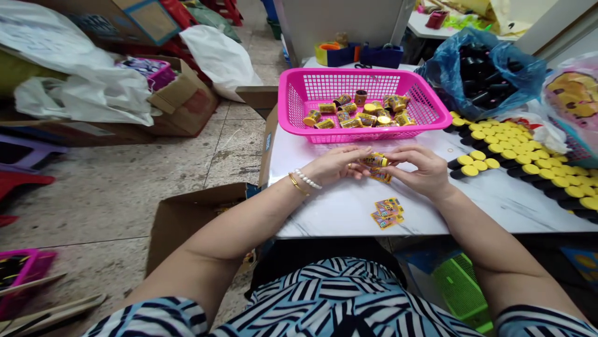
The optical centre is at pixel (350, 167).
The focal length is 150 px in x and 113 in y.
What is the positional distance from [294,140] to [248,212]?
222 millimetres

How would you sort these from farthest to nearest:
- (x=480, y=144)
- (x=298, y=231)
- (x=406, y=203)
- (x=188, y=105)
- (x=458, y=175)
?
(x=188, y=105) → (x=480, y=144) → (x=458, y=175) → (x=406, y=203) → (x=298, y=231)

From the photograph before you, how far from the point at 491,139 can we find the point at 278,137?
0.523 metres

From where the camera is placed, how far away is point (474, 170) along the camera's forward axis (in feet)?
1.052

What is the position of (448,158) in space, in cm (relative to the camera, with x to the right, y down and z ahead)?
(24.6, -2.9, 38.0)

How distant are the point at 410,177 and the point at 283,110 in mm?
281

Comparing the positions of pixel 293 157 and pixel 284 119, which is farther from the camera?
pixel 293 157

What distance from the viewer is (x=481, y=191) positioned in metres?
0.349

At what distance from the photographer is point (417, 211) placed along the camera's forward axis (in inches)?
12.06

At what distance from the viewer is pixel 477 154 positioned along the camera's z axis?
0.345m

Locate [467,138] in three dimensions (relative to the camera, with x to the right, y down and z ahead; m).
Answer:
(0.317, -0.103, 0.412)

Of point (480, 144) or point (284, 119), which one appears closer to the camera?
point (284, 119)

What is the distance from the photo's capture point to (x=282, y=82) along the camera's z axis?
1.070 ft

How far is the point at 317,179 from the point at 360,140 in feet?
0.597

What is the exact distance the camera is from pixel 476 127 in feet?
1.274

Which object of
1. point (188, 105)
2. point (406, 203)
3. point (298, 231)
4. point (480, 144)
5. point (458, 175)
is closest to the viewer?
point (298, 231)

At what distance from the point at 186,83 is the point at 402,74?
1352 mm

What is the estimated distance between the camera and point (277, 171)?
1.041 feet

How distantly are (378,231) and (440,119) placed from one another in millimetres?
335

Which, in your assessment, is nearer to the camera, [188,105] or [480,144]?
[480,144]

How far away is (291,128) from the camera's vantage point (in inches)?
10.72

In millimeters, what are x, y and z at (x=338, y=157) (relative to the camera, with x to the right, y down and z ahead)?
(-19, -19, 239)

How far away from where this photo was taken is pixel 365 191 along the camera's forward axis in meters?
0.314
